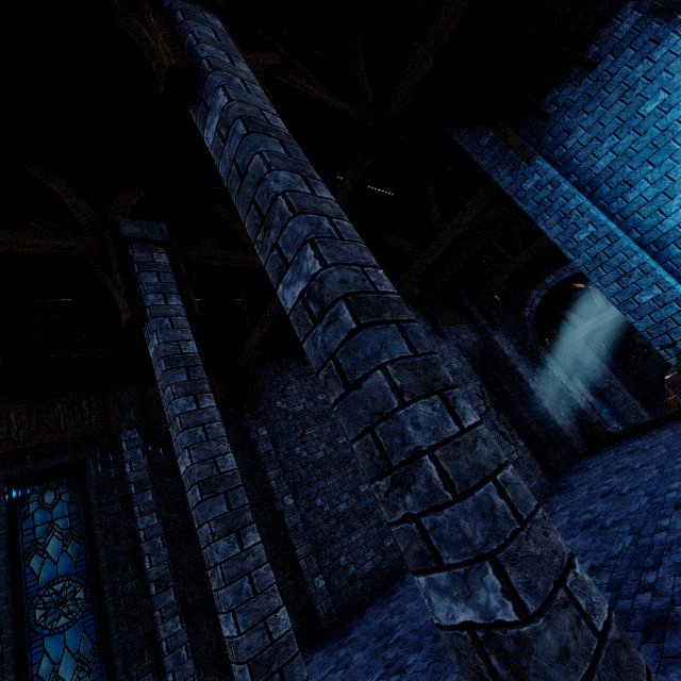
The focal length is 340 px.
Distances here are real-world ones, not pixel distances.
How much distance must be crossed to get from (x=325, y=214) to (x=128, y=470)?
309 inches

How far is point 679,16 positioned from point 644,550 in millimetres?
8032

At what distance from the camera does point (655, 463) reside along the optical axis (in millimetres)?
7527

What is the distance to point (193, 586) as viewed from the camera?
7.04 metres

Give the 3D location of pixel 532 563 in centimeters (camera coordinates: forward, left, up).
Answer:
(126, -71, -82)

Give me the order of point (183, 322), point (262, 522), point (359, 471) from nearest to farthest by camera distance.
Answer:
1. point (183, 322)
2. point (262, 522)
3. point (359, 471)

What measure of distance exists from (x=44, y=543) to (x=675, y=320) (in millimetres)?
11804

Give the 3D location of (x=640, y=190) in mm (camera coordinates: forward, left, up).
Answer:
(5852, -5148, 2569)

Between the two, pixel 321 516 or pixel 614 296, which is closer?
pixel 614 296

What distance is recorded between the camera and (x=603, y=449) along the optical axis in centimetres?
1107

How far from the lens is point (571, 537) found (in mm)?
6121

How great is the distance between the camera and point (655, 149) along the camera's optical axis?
5664 millimetres

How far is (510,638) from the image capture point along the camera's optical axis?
1.17 m

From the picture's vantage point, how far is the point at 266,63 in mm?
3898

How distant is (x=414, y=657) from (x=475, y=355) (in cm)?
888

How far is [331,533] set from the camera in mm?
8945

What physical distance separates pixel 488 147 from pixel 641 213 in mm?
3181

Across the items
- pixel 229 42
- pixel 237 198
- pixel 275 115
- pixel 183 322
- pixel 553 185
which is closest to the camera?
pixel 237 198

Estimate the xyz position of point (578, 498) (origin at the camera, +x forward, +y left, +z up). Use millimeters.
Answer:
(7902, -5519, -3667)

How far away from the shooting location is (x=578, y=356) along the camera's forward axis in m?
19.2

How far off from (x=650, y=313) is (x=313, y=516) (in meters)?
8.44

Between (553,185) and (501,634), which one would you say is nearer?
(501,634)

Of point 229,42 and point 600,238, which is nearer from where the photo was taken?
point 229,42
